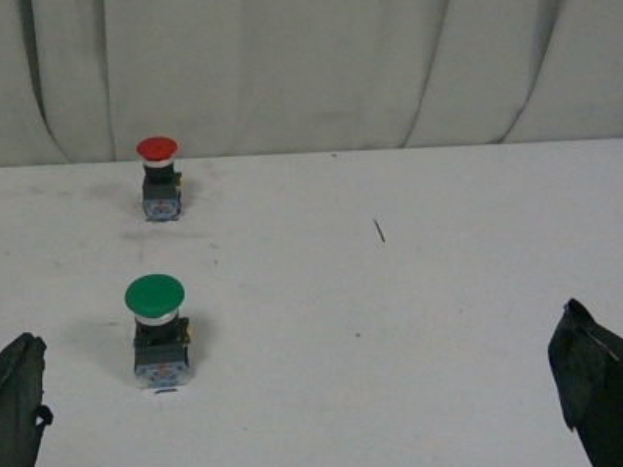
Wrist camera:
Is the 5.9 cm finger gap too small to fit the green button at [154, 296]? Reply YES or NO.
NO
To be placed on the red-capped button at [157, 148], does the green button at [154, 296] have to go down or up in the frame?
up
camera fixed. does the green button at [154, 296] move left or right to get centred horizontally?
right
